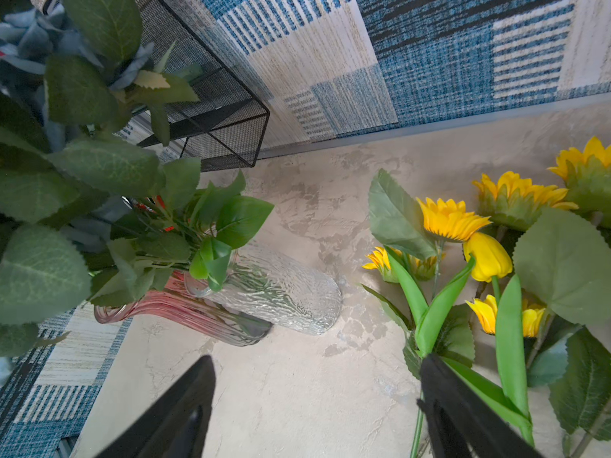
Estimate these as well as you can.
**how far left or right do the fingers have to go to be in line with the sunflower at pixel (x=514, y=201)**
Right 193mm

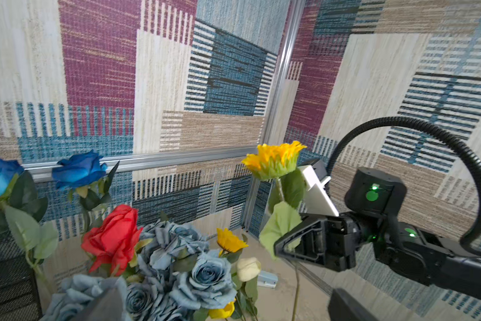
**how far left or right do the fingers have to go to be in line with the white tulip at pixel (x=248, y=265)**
Right 30mm

